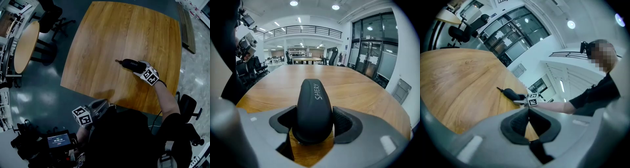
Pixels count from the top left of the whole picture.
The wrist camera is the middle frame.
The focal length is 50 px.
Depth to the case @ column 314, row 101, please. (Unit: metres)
The case @ column 314, row 101 appears at a camera distance of 0.09 m.

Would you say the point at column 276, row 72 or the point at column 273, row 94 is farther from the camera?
Of the point at column 276, row 72 and the point at column 273, row 94, the more distant from the viewpoint is the point at column 276, row 72.

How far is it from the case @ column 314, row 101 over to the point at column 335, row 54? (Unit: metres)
The distance from the case @ column 314, row 101 to the point at column 335, row 54 is 1.63 m.

